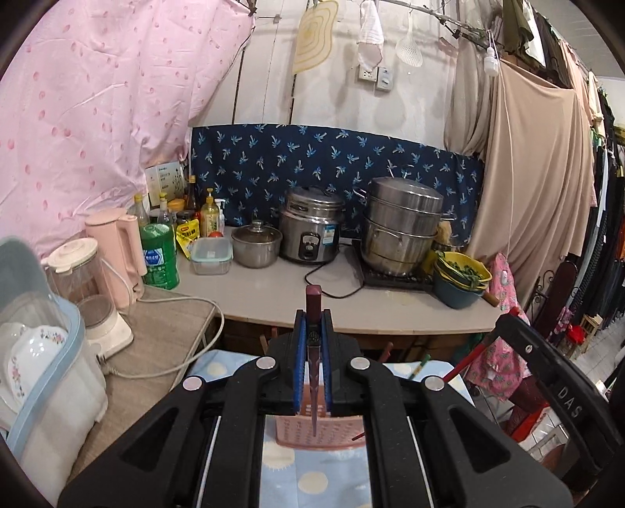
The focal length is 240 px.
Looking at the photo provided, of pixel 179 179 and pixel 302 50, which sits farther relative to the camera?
pixel 179 179

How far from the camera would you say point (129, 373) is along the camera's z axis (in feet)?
1.086

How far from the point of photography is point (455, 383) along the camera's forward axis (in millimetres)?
478

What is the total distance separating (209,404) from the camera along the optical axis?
6.6 cm

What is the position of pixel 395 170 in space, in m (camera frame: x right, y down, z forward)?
(0.377, -0.378, 1.009)

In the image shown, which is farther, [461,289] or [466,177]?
[466,177]

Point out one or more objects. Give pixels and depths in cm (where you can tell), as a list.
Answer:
- stacked steamer pot [402, 225]: 73.4 cm
- pink basket [320, 432]
- rice cooker [310, 231]: 84.0 cm
- dark maroon chopstick [313, 374]
- desk [390, 309]: 72.5 cm

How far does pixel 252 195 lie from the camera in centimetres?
111.0

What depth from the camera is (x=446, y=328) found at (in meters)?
0.650

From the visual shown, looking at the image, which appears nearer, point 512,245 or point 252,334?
point 252,334

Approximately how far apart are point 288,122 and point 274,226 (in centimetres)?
51.5

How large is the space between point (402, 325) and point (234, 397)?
2.230ft

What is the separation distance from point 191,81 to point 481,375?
1.760 metres

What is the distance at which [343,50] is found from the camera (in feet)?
2.820

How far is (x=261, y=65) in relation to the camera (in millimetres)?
892

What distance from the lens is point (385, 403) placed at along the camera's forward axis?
6.2 centimetres

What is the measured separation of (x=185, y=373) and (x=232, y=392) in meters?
0.515

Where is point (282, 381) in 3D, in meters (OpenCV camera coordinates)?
(-0.011, 0.046, 0.077)
